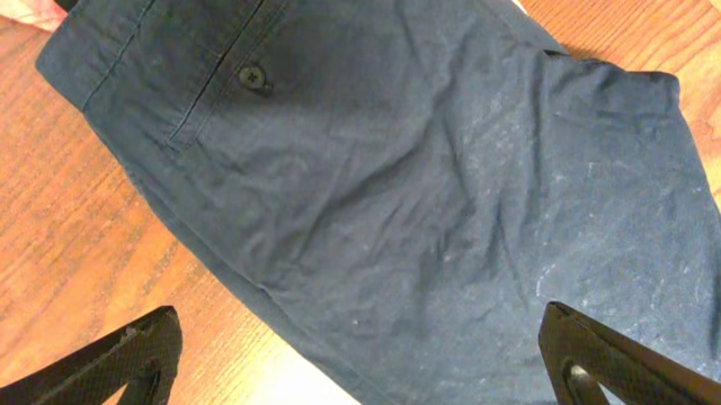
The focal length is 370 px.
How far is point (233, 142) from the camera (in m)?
0.24
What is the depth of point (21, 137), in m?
0.25
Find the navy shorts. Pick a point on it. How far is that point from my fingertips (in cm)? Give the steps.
Where the fingertips would meet: pixel (356, 335), depth ~ 9.5 cm
Navy shorts: pixel (395, 203), depth ~ 24.9 cm
Forward = object depth - fingertip depth = 24.9 - 9.5 = 15.4 cm
Right of the fingertips ~ 2.7 cm
Down from the fingertips ~ -3.3 cm
Total distance = sqrt(forward**2 + right**2 + down**2) = sqrt(15.4**2 + 2.7**2 + (-3.3)**2) = 16.0 cm
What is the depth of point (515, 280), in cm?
25.4
